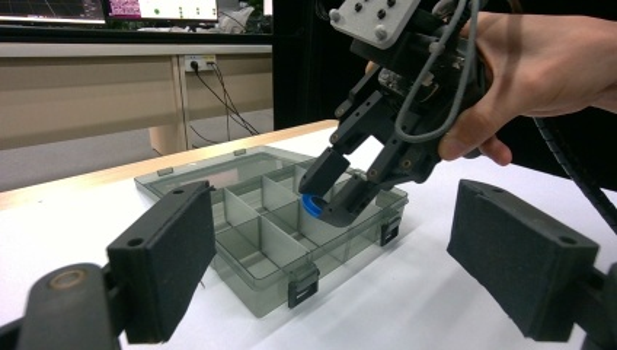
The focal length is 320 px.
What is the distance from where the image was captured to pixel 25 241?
0.971ft

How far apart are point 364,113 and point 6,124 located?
50.11 inches

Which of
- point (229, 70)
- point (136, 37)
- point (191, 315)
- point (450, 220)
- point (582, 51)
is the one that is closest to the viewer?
point (582, 51)

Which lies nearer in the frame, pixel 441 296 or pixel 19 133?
pixel 441 296

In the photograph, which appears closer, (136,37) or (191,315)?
(191,315)

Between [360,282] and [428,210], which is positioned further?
[428,210]

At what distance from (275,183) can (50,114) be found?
42.34 inches

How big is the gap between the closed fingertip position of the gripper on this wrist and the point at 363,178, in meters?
0.089

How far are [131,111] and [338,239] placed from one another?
3.588ft

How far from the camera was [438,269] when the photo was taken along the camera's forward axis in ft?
0.962

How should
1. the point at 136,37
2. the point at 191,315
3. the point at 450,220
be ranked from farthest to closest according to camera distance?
the point at 136,37
the point at 450,220
the point at 191,315

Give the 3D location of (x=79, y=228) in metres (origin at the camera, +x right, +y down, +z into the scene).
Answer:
(-0.233, 0.054, 0.319)

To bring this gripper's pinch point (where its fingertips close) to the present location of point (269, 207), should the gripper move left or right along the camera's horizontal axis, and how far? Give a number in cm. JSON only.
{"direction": "left", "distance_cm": 5.3}

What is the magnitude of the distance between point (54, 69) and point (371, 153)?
1.033 meters

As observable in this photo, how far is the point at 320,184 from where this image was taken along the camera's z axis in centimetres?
23.0

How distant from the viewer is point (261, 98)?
130.3 centimetres

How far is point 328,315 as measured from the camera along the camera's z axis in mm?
240

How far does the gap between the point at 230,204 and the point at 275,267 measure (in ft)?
0.268

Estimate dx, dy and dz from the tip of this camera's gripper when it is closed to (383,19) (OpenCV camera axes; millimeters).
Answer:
(26, -82, 38)

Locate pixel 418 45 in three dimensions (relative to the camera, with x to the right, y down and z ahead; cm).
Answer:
(5.5, -6.5, 15.9)

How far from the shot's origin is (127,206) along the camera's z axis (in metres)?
0.360

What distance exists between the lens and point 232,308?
242 mm

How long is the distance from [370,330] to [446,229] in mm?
171

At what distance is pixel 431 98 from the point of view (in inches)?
7.10

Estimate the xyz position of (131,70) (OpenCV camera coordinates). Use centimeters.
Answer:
(-59.3, -35.0, 105.1)

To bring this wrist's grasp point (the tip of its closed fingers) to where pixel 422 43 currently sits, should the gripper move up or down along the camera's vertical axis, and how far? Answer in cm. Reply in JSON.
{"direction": "up", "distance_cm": 7.4}

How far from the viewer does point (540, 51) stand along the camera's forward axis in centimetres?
16.9
